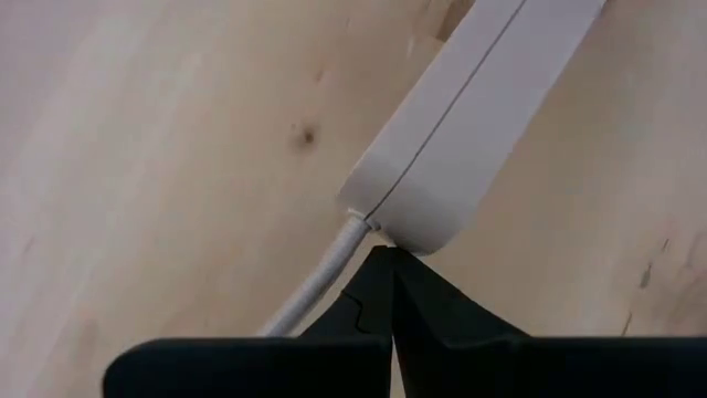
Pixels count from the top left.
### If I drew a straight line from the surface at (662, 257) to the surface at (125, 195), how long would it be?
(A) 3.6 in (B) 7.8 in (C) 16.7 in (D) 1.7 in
B

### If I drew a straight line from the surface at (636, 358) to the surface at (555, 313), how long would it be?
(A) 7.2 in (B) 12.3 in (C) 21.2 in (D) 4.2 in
D

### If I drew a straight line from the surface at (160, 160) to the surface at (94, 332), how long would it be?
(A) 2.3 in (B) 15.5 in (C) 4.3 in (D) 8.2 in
A

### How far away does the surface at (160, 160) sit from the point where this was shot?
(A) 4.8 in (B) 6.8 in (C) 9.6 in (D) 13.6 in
A

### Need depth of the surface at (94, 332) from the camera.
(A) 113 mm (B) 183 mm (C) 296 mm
A

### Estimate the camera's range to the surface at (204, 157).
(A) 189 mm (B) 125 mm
B

